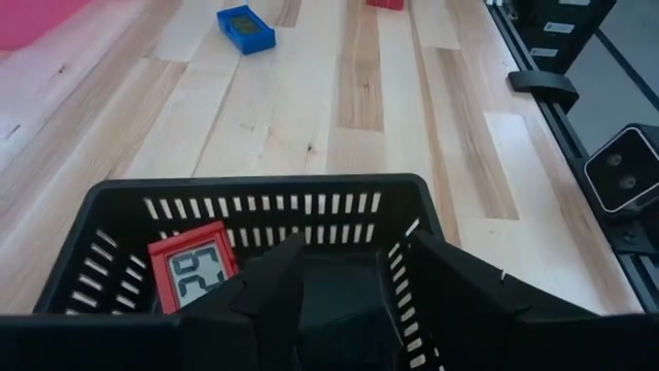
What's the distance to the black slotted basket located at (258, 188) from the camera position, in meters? 0.162 meters
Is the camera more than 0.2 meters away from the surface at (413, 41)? Yes
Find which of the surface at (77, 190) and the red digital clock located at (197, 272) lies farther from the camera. The surface at (77, 190)
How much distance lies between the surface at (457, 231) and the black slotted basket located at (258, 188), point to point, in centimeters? 13.2 centimeters
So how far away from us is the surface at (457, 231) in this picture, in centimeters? 21.6 centimeters
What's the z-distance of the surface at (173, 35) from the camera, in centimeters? 33.6 centimeters
